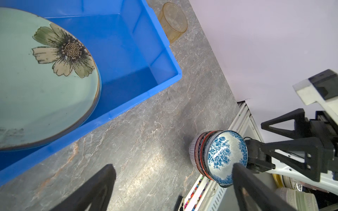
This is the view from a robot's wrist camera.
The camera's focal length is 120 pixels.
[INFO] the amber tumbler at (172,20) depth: 31.3 cm
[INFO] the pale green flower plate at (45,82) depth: 19.8 cm
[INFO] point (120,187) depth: 25.5 cm
